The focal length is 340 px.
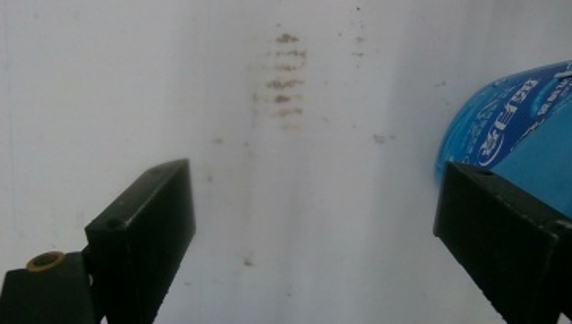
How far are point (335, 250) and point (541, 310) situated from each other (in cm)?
20.7

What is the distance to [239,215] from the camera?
278 mm

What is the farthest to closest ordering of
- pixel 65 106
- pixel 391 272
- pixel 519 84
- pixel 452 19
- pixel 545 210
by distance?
pixel 65 106
pixel 391 272
pixel 452 19
pixel 519 84
pixel 545 210

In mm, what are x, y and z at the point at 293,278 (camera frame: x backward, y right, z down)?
(-277, 6, 95)

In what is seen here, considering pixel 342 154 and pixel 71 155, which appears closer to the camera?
pixel 342 154

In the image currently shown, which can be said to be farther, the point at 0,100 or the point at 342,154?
the point at 0,100

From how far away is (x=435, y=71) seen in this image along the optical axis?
9.89 inches

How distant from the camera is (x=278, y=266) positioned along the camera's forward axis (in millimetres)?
278

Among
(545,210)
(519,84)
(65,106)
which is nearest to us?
(545,210)

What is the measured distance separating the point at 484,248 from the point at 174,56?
25.7 centimetres

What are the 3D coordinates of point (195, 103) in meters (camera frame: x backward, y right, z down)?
(-0.274, -0.073, -0.047)

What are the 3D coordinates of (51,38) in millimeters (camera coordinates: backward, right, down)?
(-284, -196, -103)

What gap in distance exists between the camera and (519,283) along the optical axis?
71 millimetres

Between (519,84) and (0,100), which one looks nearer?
(519,84)

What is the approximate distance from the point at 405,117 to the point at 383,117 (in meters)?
0.016

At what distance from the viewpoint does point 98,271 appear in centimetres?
6.7

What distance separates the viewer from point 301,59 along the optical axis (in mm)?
261

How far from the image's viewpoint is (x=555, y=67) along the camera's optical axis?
0.552 ft

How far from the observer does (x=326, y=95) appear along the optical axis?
26.2 centimetres

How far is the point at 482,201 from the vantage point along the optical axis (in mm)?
83

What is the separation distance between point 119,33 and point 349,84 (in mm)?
189

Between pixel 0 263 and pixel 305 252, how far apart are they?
0.283 m

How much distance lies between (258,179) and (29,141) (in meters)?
0.206
